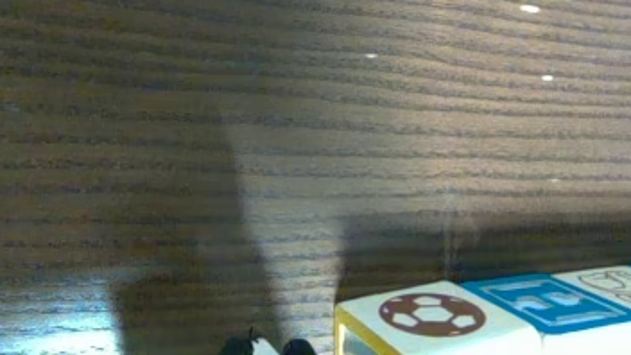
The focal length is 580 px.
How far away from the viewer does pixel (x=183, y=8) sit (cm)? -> 10 centimetres.
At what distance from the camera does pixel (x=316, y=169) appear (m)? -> 0.12 metres.
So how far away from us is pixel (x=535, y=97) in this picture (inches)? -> 6 inches.
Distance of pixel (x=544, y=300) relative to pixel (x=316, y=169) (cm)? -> 6 centimetres.
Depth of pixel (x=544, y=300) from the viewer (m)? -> 0.14 metres.
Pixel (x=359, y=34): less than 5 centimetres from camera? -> No.
